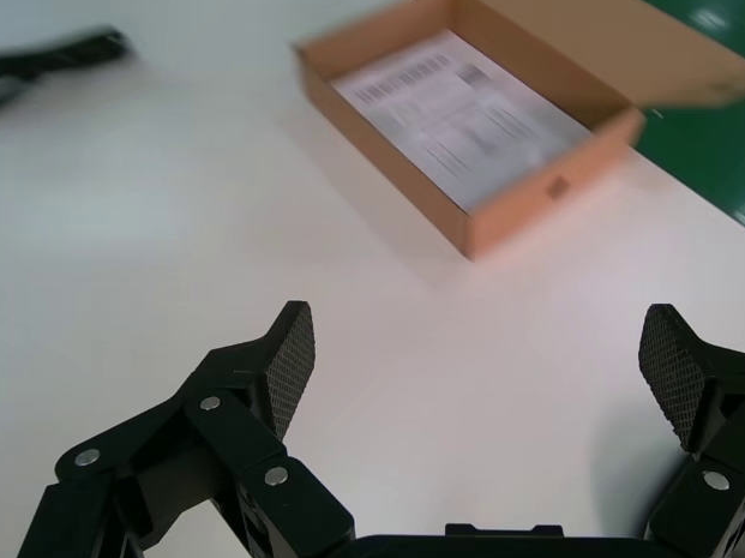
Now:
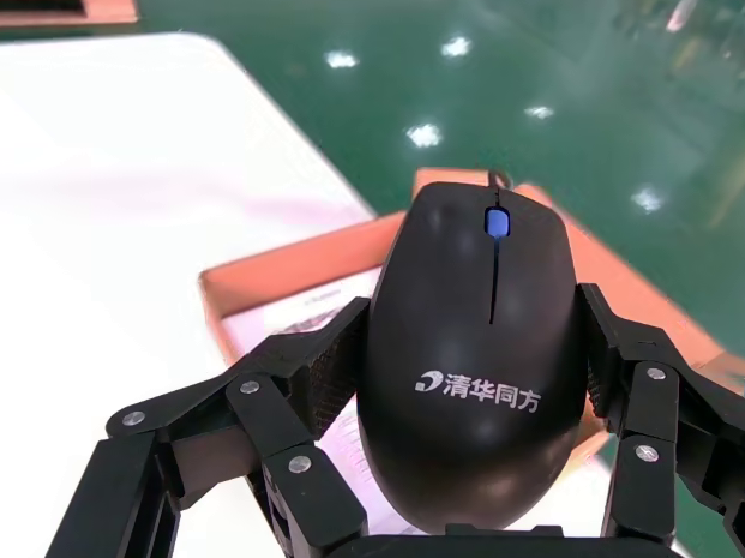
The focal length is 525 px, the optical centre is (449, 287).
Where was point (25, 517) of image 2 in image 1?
[281, 257]
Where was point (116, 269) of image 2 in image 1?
[285, 108]
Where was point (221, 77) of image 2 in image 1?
out of view
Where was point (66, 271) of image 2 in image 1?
[251, 114]
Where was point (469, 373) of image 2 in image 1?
out of view
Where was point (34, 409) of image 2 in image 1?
[263, 199]
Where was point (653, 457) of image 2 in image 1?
on the gripper
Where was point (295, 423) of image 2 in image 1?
on the gripper
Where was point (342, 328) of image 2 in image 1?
on the gripper
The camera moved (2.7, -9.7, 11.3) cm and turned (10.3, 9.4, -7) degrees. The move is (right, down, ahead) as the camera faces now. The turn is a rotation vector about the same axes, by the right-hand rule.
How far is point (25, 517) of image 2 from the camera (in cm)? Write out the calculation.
In image 1: (281, 257)
Lens distortion: small
With the camera's turn undone = (281, 257) rotated by (-10.3, -9.4, 7) degrees = (179, 326)
Disparity in y = 326 - 517 = -191 px
Pixels from centre = 326 - 287 = 39 px
Depth = (focal length * move down - pixels from centre * move ahead) / disparity = (525 * (-9.7) - 39 * 11.3) / (-191) = (-5092.5 - 440.7) / (-191) = -5533.2 / (-191) = 29.0 cm
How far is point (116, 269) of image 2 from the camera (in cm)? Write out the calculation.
In image 1: (285, 108)
Lens distortion: small
With the camera's turn undone = (285, 108) rotated by (-10.3, -9.4, 7) degrees = (214, 177)
Disparity in x = 214 - 116 = 98 px
Pixels from centre = 214 - 449 = -235 px
Depth = (focal length * move right - pixels from centre * move ahead) / disparity = (525 * 2.7 - (-235) * 11.3) / 98 = (1417.5 - (-2655.5)) / 98 = 4073 / 98 = 41.6 cm
